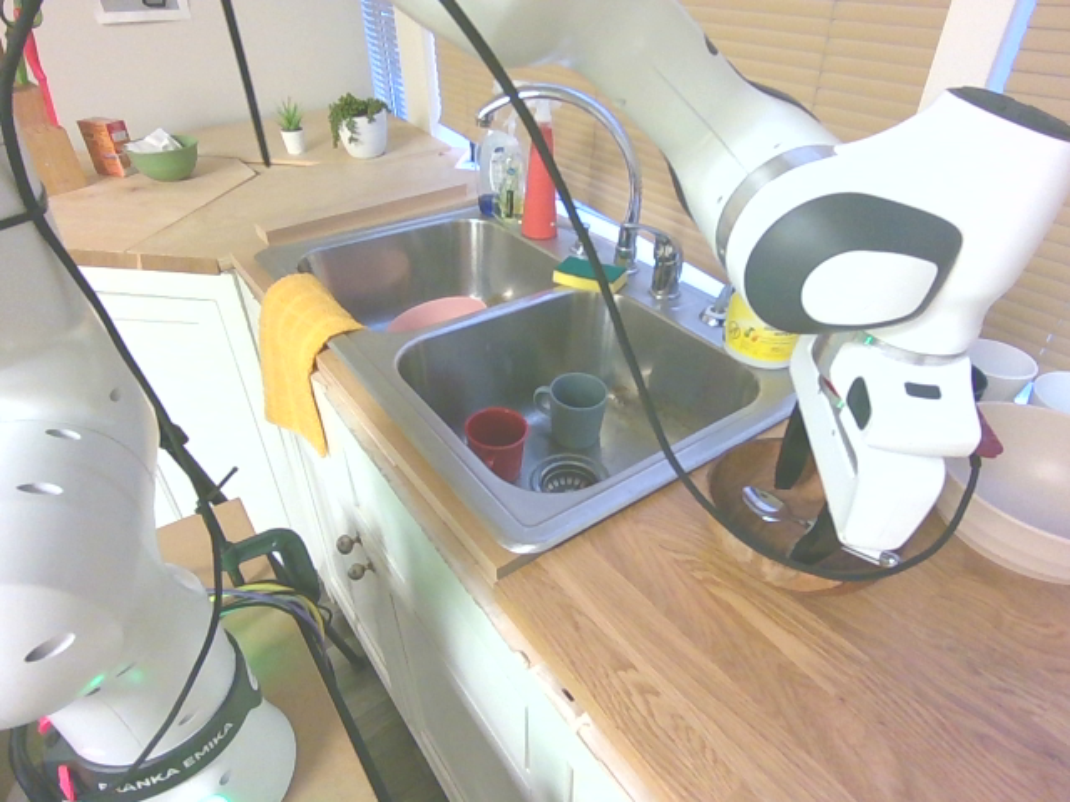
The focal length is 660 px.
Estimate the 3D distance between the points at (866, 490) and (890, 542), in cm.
4.7
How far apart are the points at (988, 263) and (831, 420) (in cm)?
15.2
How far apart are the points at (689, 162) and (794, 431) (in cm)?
25.5
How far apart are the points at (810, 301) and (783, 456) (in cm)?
26.4
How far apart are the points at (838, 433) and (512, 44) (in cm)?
33.5
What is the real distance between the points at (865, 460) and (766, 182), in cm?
17.7
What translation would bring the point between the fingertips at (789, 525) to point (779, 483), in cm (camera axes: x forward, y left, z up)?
2.4, 0.0, 3.3
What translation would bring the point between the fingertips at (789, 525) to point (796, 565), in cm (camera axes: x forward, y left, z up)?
-4.4, 1.2, -2.4
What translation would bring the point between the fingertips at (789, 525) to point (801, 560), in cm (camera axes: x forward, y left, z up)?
-5.1, 1.1, -1.8
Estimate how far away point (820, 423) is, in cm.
49.0
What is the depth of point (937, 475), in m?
0.392
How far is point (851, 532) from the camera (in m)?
0.417
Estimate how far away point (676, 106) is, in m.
0.391
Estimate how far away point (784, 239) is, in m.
0.331
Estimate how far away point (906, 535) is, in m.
0.413
